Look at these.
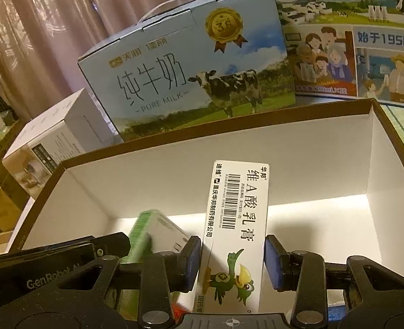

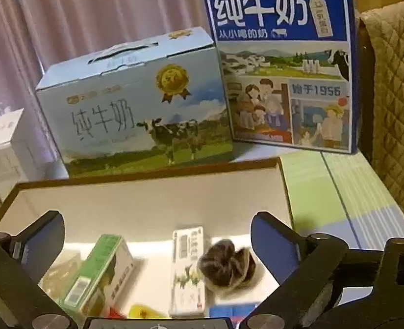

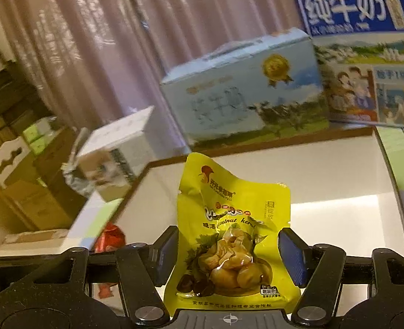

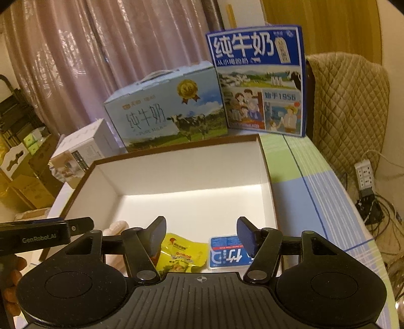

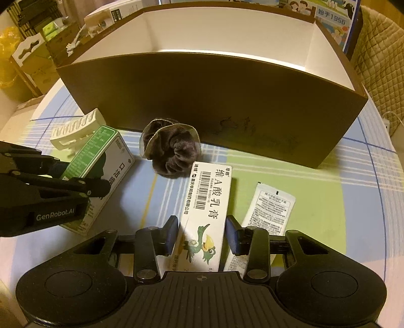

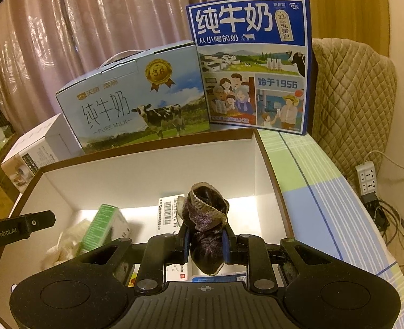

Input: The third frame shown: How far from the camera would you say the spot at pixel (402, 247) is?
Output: 0.178 metres
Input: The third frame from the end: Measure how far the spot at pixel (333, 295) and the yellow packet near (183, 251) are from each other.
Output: 0.276 metres
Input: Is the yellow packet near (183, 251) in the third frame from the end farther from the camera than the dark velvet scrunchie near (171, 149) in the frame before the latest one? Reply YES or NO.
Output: YES
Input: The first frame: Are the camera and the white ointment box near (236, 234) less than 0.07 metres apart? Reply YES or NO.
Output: NO
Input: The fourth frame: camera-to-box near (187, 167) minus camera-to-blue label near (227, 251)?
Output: 0.099 metres
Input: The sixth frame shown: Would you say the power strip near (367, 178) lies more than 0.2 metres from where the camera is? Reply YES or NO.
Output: YES
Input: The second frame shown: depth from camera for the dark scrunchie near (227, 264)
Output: 0.400 metres
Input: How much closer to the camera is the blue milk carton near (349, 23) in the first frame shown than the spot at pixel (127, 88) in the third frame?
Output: 1.283 metres
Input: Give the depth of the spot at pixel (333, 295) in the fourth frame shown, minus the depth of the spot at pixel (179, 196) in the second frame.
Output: -0.401 metres
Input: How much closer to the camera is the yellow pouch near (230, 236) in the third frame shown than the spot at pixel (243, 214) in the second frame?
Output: 0.308 metres
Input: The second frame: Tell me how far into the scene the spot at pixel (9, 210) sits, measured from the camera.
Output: 0.425 metres
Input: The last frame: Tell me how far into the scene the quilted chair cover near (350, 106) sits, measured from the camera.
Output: 0.423 metres
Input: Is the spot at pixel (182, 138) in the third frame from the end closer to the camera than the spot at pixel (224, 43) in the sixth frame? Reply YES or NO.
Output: NO
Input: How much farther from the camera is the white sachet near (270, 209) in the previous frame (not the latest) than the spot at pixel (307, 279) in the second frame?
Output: 0.100 metres
